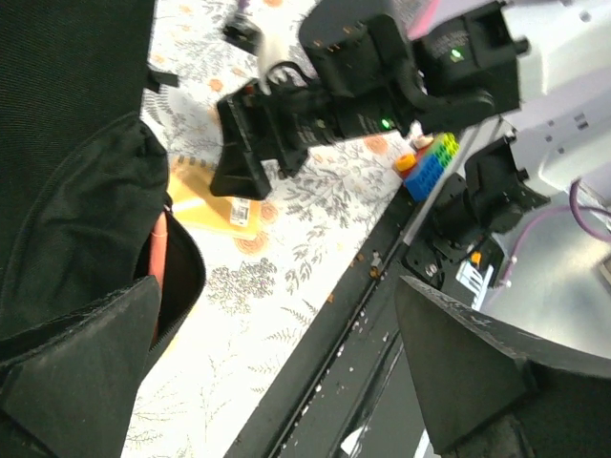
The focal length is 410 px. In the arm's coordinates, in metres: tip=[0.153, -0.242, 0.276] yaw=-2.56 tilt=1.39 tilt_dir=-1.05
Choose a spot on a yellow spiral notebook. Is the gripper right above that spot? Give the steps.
Yellow spiral notebook: pixel (223, 215)
Going straight down, the gripper lands at: (180, 390)
Gap right in the picture ≈ 0.025 m
Gap up in the picture ≈ 0.188 m
Picture right, in the arm's axes = (cos(yaw), sin(yaw)) = (cos(-2.56), sin(-2.56)) = (-0.836, -0.549)
Picture up, in the arm's axes = (-sin(yaw), cos(yaw)) = (0.549, -0.836)
Move = gap right * picture right + gap up * picture up = 0.025 * (-0.836, -0.549) + 0.188 * (0.549, -0.836) = (0.082, -0.171) m
Target = tip + move = (0.153, -0.242) + (0.082, -0.171) = (0.235, -0.413) m
Length of the move = sqrt(0.082^2 + (-0.171)^2) = 0.190 m
Lined up (within 0.02 m)? 0.190 >= 0.02, so no
